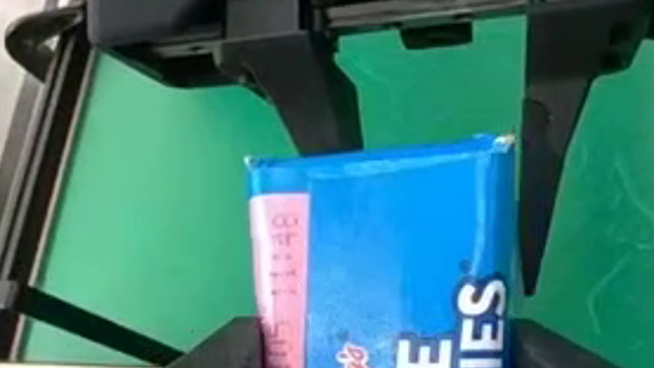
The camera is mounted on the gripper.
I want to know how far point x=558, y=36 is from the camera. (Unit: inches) 7.7 inches
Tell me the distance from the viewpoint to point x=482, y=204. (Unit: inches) 4.0 inches
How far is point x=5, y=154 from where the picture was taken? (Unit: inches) 77.9 inches
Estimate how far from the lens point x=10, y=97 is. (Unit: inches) 81.4 inches
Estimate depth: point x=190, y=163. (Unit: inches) 20.5 inches
